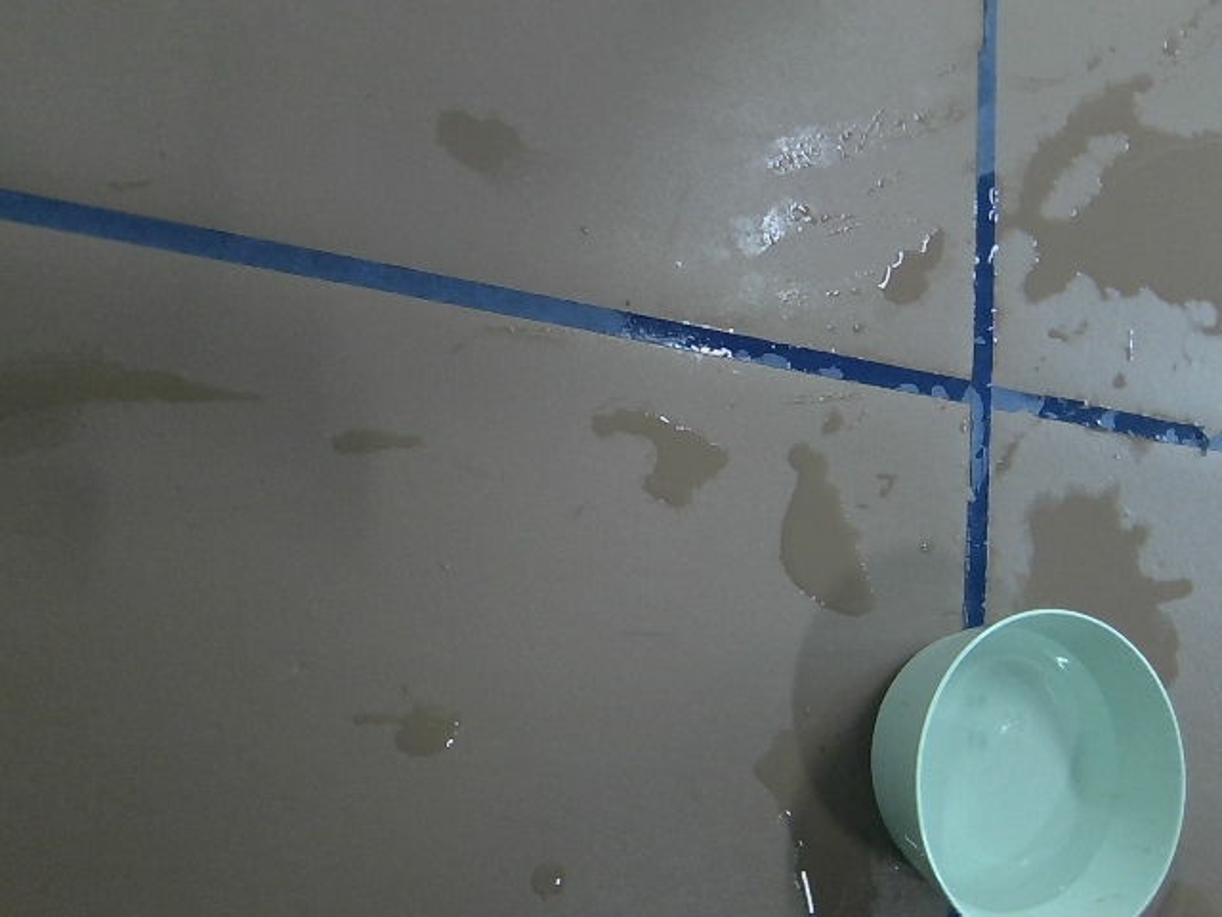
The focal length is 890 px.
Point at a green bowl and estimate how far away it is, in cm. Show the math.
Position in the image: (1028, 749)
Edge pixels: (873, 763), (1182, 763)
Apparent size = 1182 - 873 = 309 px
Physical size ≈ 12.0 cm
Depth = focal length * physical size / apparent size = 890 * 12.0 / 309 = 34.6 cm
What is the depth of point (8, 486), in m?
0.263
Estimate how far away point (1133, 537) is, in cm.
39.2
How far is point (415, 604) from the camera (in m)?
0.296
